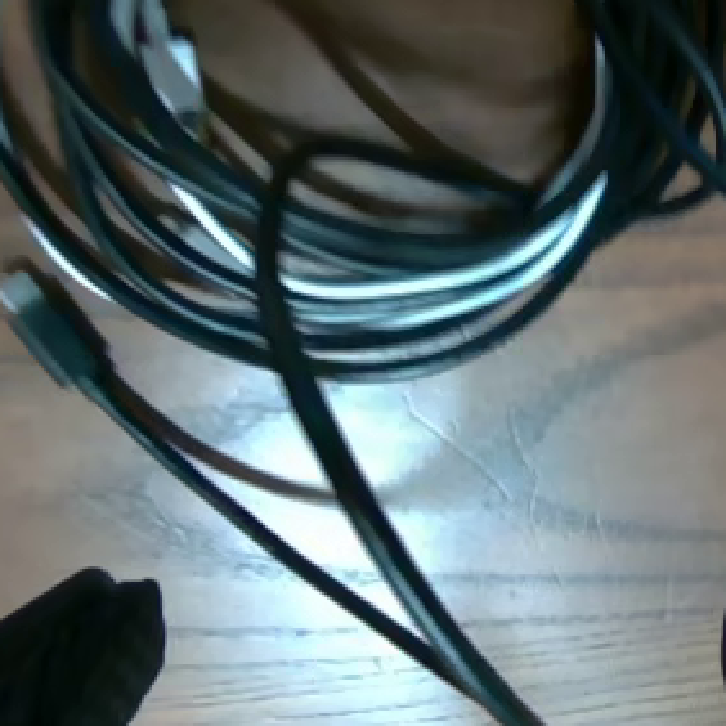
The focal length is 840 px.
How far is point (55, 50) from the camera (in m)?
0.167
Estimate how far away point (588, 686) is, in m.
0.242
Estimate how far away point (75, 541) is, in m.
0.212
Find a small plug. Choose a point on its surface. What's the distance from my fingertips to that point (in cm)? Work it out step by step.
Where the fingertips would meet: at (437, 622), depth ≈ 9.5 cm
Small plug: at (55, 328), depth ≈ 19.2 cm
Forward = object depth - fingertip depth = 19.2 - 9.5 = 9.7 cm
Right of the fingertips ≈ -8.9 cm
Down from the fingertips ≈ -3.3 cm
Distance = √(forward² + right² + down²) = √(9.7² + (-8.9)² + (-3.3)²) = 13.6 cm
